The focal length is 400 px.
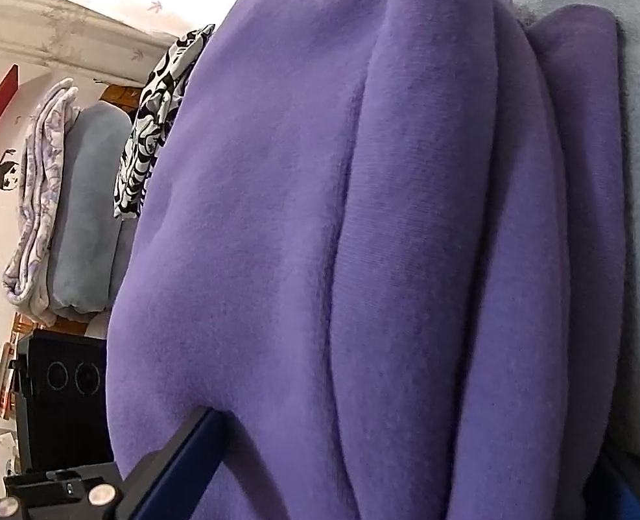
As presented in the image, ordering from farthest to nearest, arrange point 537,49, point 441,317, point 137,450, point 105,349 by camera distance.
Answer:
point 105,349 → point 137,450 → point 537,49 → point 441,317

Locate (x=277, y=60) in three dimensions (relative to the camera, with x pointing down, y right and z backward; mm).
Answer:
(-65, -16, -118)

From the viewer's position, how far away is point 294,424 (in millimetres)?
74

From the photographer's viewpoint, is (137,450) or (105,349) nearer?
(137,450)

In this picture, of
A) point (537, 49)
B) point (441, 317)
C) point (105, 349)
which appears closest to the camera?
point (441, 317)

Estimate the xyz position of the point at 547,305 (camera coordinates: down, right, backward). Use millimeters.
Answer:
(7, 37, -57)

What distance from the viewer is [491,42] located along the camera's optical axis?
6.8 centimetres

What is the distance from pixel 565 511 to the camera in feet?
0.19

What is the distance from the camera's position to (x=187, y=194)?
0.13 meters

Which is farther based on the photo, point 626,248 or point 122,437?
point 122,437

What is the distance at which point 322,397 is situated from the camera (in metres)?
0.07

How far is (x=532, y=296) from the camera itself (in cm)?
5.7

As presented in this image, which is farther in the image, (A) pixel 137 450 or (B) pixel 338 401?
(A) pixel 137 450

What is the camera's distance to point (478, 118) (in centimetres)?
6.4

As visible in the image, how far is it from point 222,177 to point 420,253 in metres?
0.08

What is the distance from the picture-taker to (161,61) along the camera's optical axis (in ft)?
2.07

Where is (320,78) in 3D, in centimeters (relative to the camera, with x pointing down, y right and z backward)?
(-4.8, -0.1, -9.7)

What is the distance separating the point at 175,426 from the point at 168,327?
0.03m

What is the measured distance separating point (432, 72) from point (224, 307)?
0.07m

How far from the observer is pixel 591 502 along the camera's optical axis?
0.196ft

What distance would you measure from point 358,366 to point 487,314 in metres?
0.02

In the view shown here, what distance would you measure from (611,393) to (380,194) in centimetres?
6.2

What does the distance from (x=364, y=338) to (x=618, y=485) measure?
0.196 ft
